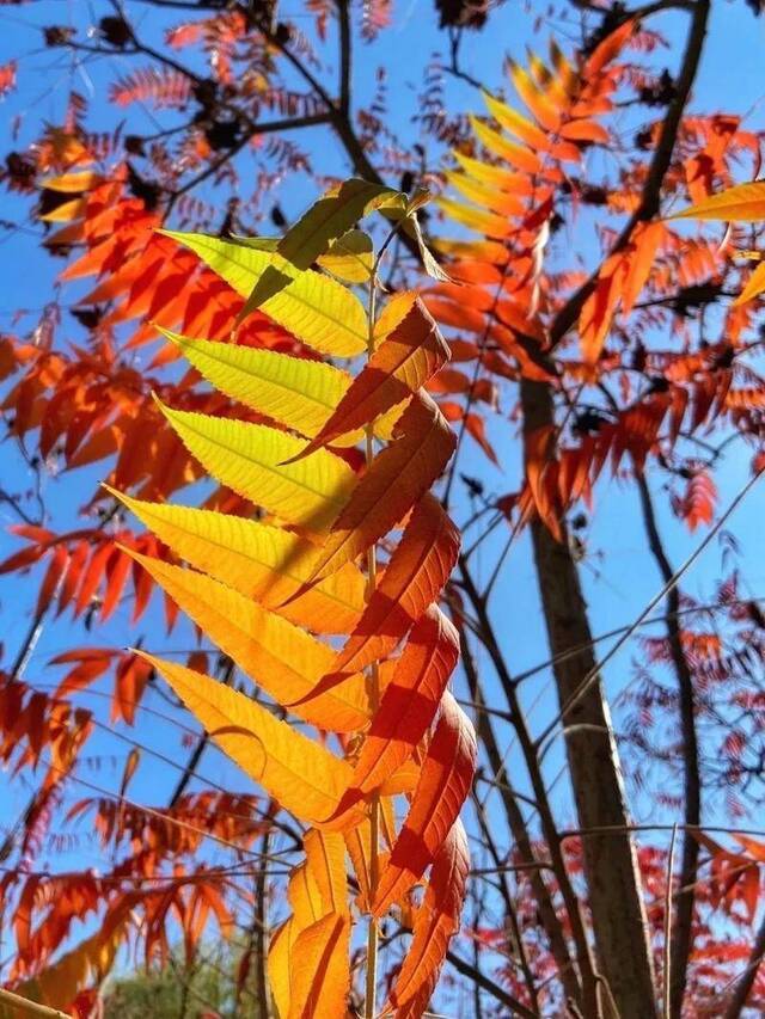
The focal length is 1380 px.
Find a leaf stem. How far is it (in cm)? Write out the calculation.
Location: (375, 700)
Opposite edges: (369, 1017), (381, 252)
Size in the image = sqrt((381 - 369)^2 + (1017 - 252)^2) = 765 px
Physical size: about 26.6 cm
Depth = focal length * physical size / size in the image = 1380 * 26.6 / 765 = 48.0 cm
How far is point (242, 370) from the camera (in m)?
0.512
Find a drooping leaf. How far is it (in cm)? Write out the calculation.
Location: (255, 563)
Opposite edges: (106, 489), (360, 613)
Size in the image = sqrt((360 - 106)^2 + (613 - 489)^2) = 283 px
Physical size: about 10.2 cm
Depth = focal length * physical size / size in the image = 1380 * 10.2 / 283 = 49.7 cm
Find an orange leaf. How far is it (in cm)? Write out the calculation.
Location: (405, 704)
Opposite edges: (336, 816), (448, 620)
Size in the image = sqrt((448 - 336)^2 + (816 - 620)^2) = 226 px
Physical size: about 7.8 cm
Depth = focal length * physical size / size in the image = 1380 * 7.8 / 226 = 47.6 cm
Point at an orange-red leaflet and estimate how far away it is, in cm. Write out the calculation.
Location: (430, 804)
Opposite edges: (380, 914), (464, 713)
Size in the image = sqrt((464 - 380)^2 + (914 - 713)^2) = 218 px
Physical size: about 7.4 cm
Depth = focal length * physical size / size in the image = 1380 * 7.4 / 218 = 46.8 cm
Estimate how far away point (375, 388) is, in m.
0.475
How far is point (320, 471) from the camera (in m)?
0.512
